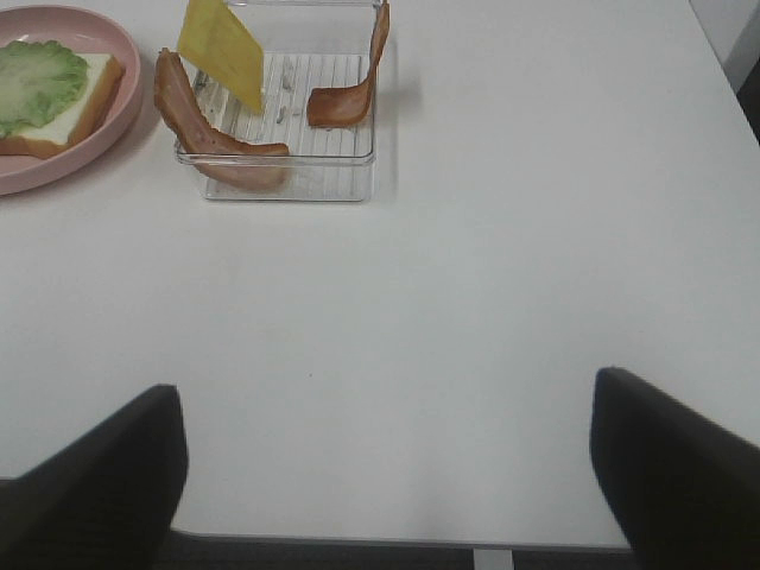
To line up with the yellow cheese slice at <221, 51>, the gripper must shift left.
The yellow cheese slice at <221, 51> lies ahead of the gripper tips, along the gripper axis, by 38.2 centimeters.
